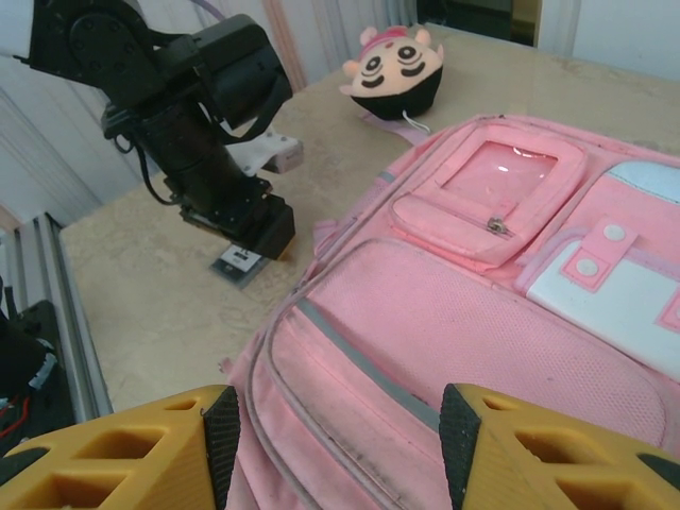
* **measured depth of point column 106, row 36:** 9 in
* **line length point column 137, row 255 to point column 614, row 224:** 20 in
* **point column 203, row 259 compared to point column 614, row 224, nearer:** point column 614, row 224
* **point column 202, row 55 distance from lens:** 11 in
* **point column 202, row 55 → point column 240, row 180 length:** 4 in
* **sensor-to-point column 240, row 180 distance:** 14 in
